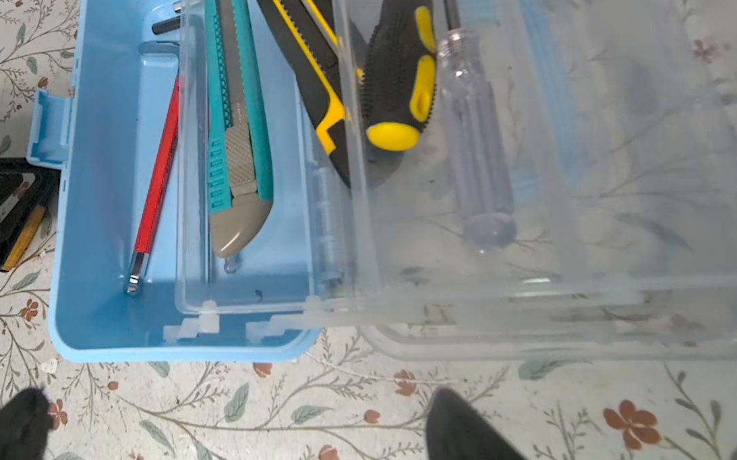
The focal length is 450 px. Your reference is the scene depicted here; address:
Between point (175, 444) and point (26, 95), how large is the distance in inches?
11.96

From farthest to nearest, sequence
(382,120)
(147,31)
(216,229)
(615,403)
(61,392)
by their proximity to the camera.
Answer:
(147,31)
(61,392)
(615,403)
(216,229)
(382,120)

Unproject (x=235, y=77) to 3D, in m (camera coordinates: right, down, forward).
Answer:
(-0.069, -0.074, 0.223)

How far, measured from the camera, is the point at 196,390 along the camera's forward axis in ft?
0.93

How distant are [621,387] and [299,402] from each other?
0.16 meters

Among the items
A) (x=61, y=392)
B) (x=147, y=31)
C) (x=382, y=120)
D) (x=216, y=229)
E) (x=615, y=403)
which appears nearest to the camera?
(x=382, y=120)

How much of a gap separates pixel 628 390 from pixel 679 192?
95 millimetres

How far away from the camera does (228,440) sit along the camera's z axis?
277 millimetres

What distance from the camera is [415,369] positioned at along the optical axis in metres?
0.28

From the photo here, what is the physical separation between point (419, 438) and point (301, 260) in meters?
0.11

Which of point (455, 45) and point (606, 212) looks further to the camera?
point (606, 212)

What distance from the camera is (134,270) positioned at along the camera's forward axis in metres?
0.29

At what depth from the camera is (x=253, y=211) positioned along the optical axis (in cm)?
20.6

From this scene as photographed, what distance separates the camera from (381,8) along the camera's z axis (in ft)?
0.59

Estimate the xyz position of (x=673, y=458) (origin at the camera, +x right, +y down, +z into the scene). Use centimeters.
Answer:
(12.6, 9.0, 26.3)

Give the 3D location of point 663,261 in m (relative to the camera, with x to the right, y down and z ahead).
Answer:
(0.137, 0.011, 0.276)

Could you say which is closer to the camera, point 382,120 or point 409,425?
point 382,120

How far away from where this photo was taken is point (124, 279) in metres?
0.29

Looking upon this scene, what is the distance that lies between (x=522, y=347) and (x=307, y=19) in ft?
0.63

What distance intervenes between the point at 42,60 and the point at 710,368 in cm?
48.7

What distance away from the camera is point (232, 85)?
22.2 centimetres

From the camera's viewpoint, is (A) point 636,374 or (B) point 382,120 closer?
(B) point 382,120

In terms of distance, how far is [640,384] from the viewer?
0.27 metres
